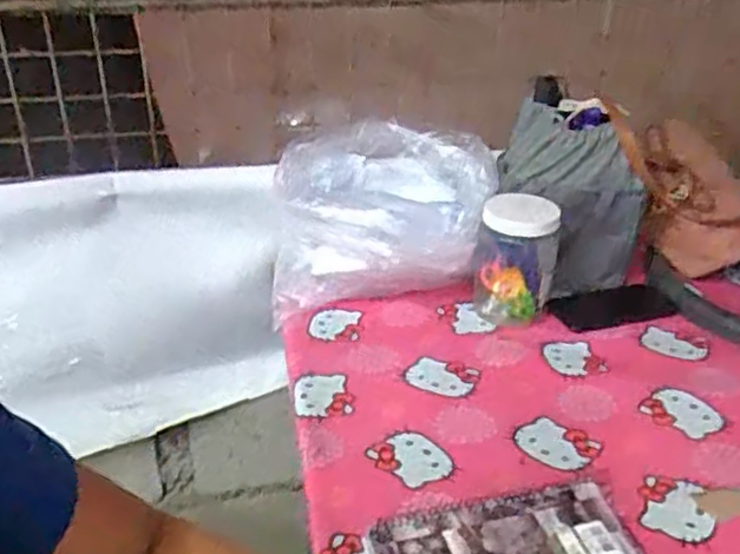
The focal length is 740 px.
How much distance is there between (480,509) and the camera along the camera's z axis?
599 millimetres

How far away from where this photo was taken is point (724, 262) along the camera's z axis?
105.9 centimetres

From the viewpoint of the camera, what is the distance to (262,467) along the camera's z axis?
1.173 metres

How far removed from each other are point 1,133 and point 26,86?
7.3 centimetres

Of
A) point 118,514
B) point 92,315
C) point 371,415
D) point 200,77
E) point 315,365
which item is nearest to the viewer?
point 118,514

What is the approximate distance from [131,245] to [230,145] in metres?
0.214

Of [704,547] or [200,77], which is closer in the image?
[704,547]

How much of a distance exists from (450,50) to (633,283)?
52.5cm

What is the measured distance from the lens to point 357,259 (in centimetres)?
94.4

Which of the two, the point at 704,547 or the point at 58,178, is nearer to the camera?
the point at 704,547

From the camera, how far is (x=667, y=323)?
972mm

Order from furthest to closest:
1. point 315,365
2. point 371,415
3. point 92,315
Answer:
1. point 92,315
2. point 315,365
3. point 371,415

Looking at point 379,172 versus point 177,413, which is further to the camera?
point 177,413

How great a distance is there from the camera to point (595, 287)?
104.3 cm

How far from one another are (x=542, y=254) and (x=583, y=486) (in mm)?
363

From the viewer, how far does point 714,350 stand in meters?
0.935

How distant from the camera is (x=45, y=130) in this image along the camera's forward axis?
976 millimetres

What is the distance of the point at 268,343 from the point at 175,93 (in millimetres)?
388

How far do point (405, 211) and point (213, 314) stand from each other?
0.375 m

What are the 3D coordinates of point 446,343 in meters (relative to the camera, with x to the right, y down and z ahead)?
(0.096, 0.084, 0.933)

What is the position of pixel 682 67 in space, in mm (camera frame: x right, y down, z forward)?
(532, -356, 1263)

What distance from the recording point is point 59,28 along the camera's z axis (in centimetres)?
90.6

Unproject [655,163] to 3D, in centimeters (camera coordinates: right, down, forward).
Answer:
(37.7, -15.1, 98.2)
